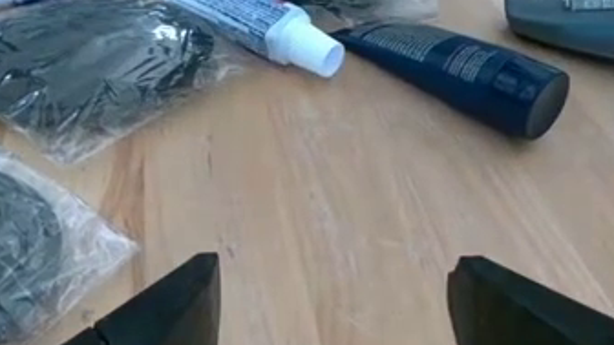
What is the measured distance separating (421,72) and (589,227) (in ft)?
0.29

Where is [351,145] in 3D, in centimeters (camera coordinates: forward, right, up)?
(22.8, 1.7, 1.0)

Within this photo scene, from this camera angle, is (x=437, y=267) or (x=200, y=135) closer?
(x=437, y=267)

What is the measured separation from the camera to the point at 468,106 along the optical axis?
9.33 inches

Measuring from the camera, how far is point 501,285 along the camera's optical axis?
9.1 centimetres

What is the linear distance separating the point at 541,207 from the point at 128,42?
171 mm

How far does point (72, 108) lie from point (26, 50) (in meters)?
0.04

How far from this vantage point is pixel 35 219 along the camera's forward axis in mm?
176

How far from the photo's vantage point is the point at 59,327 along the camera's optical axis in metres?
0.15

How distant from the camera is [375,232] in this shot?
0.20 m

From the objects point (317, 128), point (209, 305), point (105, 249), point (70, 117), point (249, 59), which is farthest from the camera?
point (249, 59)

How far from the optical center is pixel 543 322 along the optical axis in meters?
0.08

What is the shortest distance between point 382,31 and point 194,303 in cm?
20.9

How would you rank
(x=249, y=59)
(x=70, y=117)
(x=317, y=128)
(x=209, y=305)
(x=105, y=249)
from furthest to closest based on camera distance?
(x=249, y=59)
(x=317, y=128)
(x=70, y=117)
(x=105, y=249)
(x=209, y=305)

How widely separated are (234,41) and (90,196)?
0.10 meters

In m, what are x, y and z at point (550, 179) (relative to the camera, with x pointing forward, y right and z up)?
(0.230, 0.092, -0.003)

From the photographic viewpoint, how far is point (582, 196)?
0.23 metres

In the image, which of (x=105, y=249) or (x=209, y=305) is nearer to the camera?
(x=209, y=305)

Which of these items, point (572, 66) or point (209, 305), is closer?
point (209, 305)

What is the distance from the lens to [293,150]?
220 mm

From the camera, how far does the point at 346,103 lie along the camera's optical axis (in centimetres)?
24.7

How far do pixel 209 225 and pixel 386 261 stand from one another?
0.187ft

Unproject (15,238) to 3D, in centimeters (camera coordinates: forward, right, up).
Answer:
(17.0, -8.6, -1.9)
